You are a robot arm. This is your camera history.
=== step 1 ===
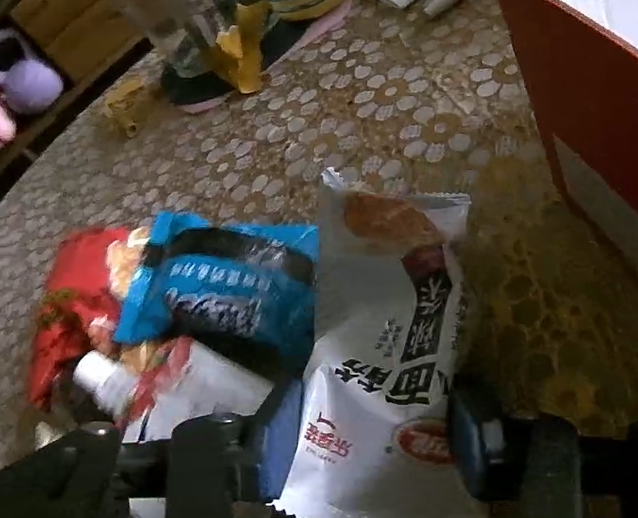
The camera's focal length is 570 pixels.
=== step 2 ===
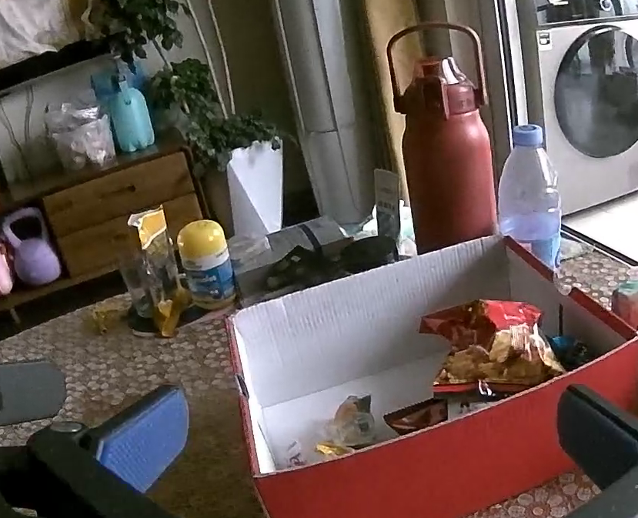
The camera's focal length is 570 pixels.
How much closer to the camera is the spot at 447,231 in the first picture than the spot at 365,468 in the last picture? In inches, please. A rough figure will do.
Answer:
7
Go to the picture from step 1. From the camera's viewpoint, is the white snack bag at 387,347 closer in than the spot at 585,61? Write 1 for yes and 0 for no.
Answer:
0
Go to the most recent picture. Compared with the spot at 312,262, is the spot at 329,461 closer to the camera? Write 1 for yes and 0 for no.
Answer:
1
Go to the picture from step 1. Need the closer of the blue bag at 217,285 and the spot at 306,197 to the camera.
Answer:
blue bag at 217,285
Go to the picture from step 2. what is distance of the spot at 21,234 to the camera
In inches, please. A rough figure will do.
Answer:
70
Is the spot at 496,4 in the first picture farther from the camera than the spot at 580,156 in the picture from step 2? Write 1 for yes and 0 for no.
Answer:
0
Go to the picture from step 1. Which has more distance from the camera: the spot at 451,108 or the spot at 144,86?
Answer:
spot at 144,86
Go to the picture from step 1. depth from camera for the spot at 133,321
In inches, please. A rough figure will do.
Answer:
9
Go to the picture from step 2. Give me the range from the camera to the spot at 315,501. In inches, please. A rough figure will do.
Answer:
13
